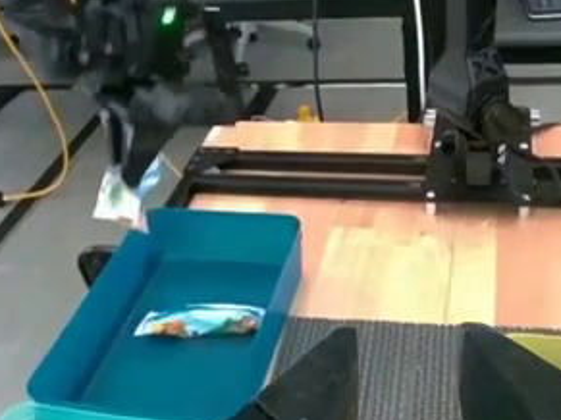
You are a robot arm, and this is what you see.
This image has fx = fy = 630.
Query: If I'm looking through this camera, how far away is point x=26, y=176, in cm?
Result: approx. 270.1 cm
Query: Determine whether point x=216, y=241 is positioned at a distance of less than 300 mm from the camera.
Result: no
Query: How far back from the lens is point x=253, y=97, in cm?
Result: approx. 289.5 cm
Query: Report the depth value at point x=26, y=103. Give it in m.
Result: approx. 3.261 m
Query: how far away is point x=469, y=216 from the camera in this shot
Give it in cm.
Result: approx. 71.0 cm
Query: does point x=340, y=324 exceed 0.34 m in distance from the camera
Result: yes
